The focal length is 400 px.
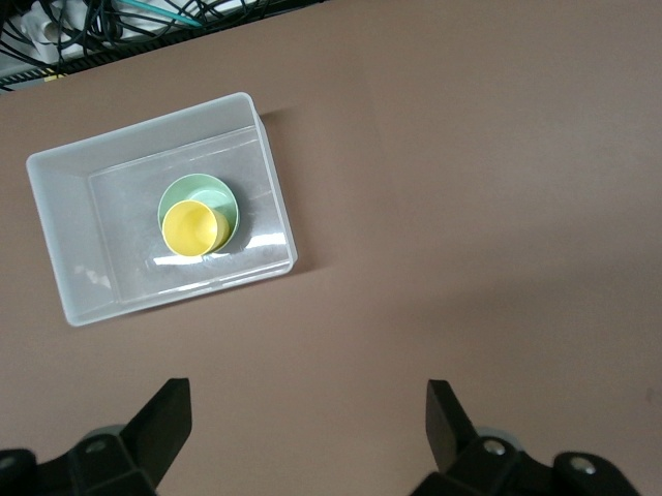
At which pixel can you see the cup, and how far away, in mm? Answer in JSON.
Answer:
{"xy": [193, 228], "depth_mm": 579}

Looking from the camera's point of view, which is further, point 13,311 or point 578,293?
point 13,311

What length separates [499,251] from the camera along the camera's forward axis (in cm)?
58.9

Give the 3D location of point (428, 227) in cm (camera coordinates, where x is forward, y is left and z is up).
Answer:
(59.6, -14.0, 3.7)

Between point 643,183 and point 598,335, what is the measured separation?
22.9cm

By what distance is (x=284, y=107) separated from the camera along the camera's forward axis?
61.0 cm

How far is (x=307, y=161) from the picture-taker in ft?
1.997

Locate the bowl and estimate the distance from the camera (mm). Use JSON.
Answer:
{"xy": [211, 193], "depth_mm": 622}

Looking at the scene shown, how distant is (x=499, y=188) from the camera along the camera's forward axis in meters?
0.587

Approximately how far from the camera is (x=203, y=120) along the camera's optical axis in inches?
22.04

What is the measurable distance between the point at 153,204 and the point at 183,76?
0.670ft

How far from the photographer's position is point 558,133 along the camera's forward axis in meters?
0.580

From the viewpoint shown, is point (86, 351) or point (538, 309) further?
point (86, 351)

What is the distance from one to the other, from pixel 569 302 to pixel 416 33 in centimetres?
45.7

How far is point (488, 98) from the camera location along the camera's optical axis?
0.586 metres

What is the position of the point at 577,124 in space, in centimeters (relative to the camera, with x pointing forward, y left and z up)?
(57.7, -35.4, 18.6)

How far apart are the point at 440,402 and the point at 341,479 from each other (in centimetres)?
56.9

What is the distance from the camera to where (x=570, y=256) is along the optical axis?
0.581 m

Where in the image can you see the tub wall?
(274, 195)
